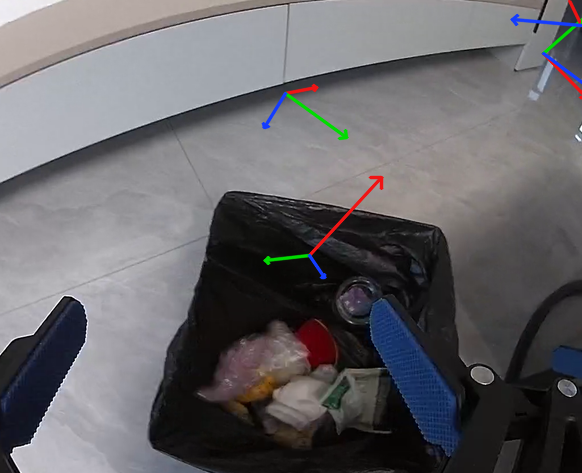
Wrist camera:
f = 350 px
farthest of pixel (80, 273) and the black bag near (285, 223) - Pixel (80, 273)
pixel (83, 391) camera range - 48.9 cm
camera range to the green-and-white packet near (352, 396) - 48.9 cm
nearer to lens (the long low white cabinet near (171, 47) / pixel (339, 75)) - The long low white cabinet near (171, 47)
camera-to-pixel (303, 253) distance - 48.3 cm
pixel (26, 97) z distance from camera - 39.2 cm
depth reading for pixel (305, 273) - 50.8 cm
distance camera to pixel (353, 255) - 47.7 cm
